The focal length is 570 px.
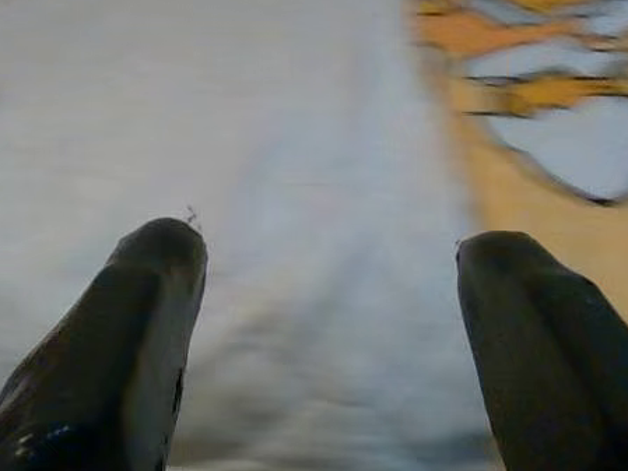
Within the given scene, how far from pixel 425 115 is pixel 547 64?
11.9 centimetres

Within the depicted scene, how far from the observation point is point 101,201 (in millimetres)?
359

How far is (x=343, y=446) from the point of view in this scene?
10.73 inches

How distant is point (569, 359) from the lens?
0.067m

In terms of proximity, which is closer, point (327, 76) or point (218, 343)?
point (218, 343)

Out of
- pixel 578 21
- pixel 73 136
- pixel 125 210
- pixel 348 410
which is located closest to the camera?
pixel 348 410

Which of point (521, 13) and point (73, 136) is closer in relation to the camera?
point (73, 136)

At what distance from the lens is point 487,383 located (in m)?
0.091

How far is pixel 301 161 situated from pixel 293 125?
2.19 inches

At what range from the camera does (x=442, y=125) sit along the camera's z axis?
398mm

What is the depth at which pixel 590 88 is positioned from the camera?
16.16 inches

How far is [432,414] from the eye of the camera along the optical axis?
0.272m

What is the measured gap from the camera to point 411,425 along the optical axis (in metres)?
0.272

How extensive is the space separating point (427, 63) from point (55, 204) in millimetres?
321

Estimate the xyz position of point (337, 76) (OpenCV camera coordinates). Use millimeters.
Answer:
(22, -140, 495)

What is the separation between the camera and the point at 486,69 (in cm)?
45.9

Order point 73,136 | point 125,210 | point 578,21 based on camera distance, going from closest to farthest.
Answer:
point 125,210, point 73,136, point 578,21

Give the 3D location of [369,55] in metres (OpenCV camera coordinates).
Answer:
(0.053, -0.169, 0.529)

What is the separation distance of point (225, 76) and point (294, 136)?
14.4cm

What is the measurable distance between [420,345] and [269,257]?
9.2 cm

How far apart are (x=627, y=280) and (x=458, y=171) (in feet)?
0.378

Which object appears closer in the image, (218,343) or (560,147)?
(218,343)

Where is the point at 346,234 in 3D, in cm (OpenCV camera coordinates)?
(1.8, -0.1, 31.9)
